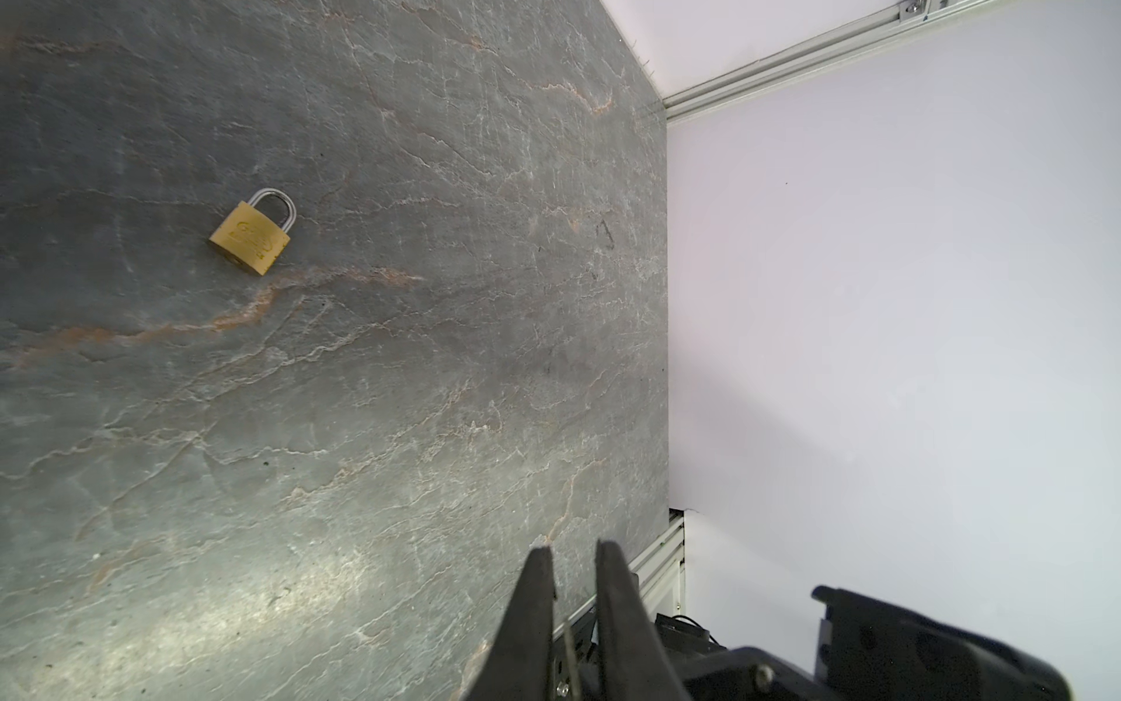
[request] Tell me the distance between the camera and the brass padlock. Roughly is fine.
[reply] Looks like 0.19 meters.
